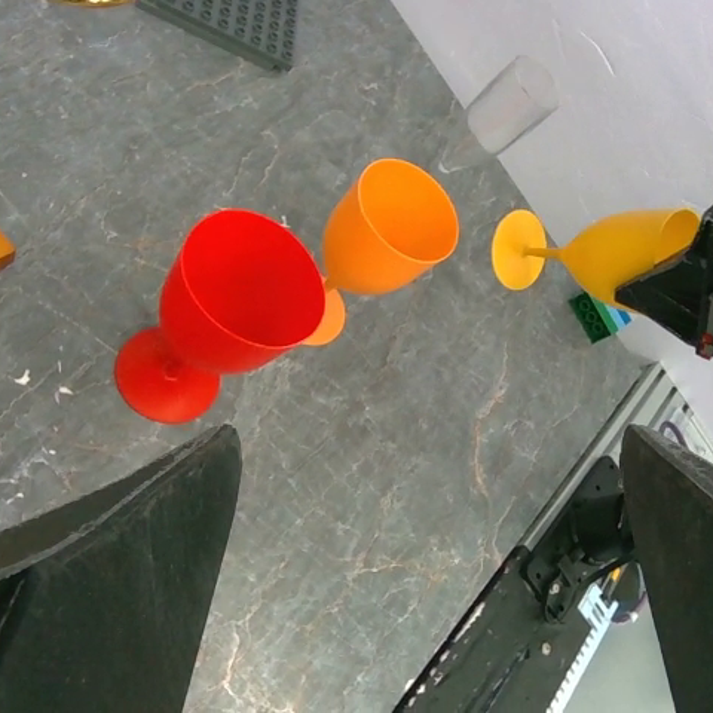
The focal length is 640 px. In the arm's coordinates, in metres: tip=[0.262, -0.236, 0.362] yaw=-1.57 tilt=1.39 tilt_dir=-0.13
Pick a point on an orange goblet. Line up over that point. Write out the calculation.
Orange goblet: pixel (403, 193)
Going straight down, the gripper lands at: (124, 595)
Error right in the image ≈ 0.112 m
Error up in the image ≈ 0.279 m
Image right, in the arm's axes = (cos(yaw), sin(yaw)) = (cos(-1.57), sin(-1.57)) = (0.001, -1.000)
Image up, in the arm's axes = (-sin(yaw), cos(yaw)) = (1.000, 0.001)
Move = error right * image right + error up * image up = 0.112 * (0.001, -1.000) + 0.279 * (1.000, 0.001) = (0.279, -0.112) m
New position = tip + move = (0.262, -0.236) + (0.279, -0.112) = (0.541, -0.348) m
Length of the move = sqrt(0.279^2 + (-0.112)^2) = 0.301 m
Lined up before the move (within 0.02 m)? 0.301 >= 0.02, so no
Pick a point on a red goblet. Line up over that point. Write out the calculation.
Red goblet: pixel (241, 293)
Going straight down, the gripper lands at: (124, 595)
Error right in the image ≈ 0.011 m
Error up in the image ≈ 0.167 m
Image right, in the arm's axes = (cos(yaw), sin(yaw)) = (cos(-1.57), sin(-1.57)) = (0.001, -1.000)
Image up, in the arm's axes = (-sin(yaw), cos(yaw)) = (1.000, 0.001)
Move = error right * image right + error up * image up = 0.011 * (0.001, -1.000) + 0.167 * (1.000, 0.001) = (0.167, -0.011) m
New position = tip + move = (0.262, -0.236) + (0.167, -0.011) = (0.429, -0.247) m
Length of the move = sqrt(0.167^2 + (-0.011)^2) = 0.167 m
Lined up before the move (within 0.02 m)? 0.167 >= 0.02, so no
